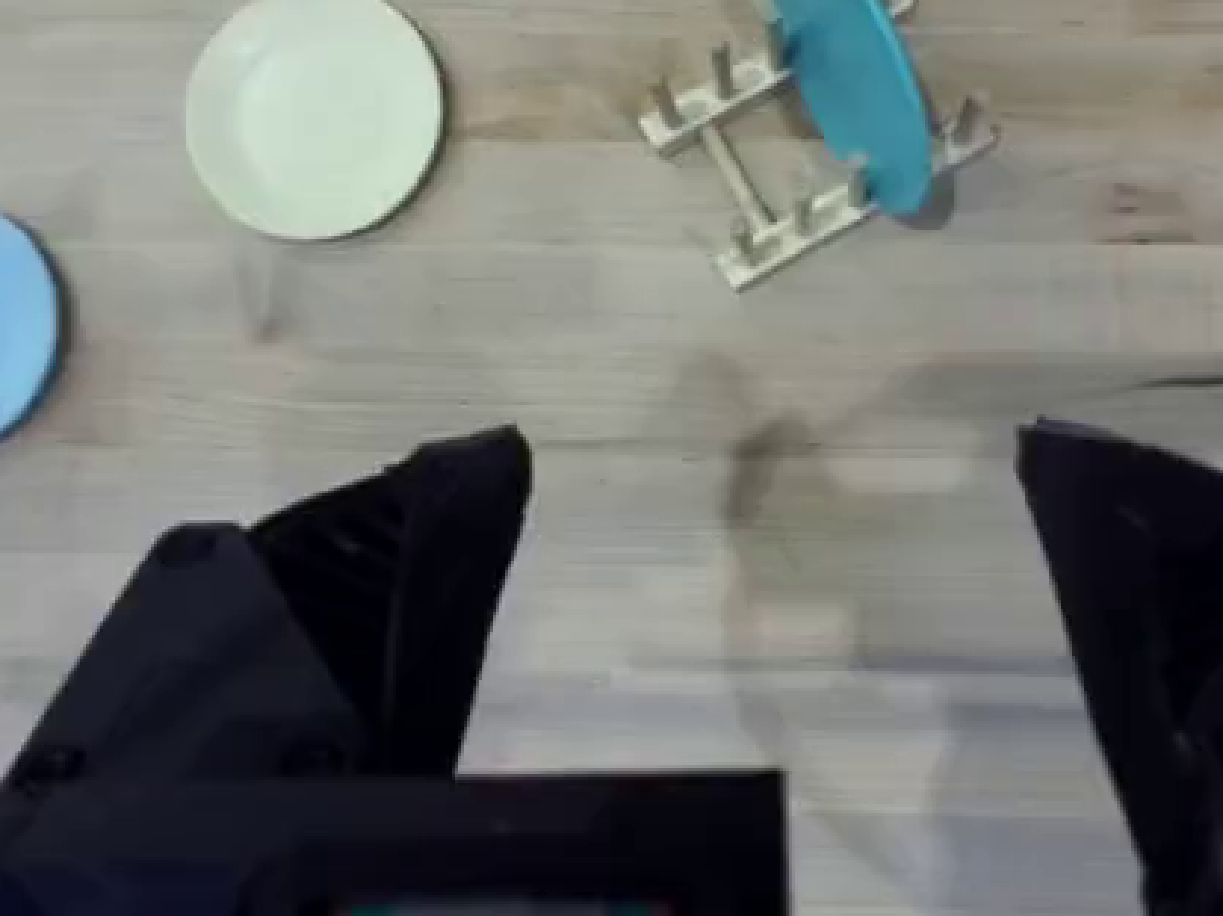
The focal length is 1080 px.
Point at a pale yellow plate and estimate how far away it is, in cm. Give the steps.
Position in the image: (317, 90)
Edges: (187, 112), (441, 112)
Span in pixels = 441 − 187 = 254 px
Physical span ≈ 11.4 cm
Depth = focal length × physical span ÷ span in pixels = 1080 × 11.4 ÷ 254 = 48.5 cm
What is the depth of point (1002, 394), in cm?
45.5
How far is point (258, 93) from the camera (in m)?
0.478
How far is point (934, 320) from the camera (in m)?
0.459
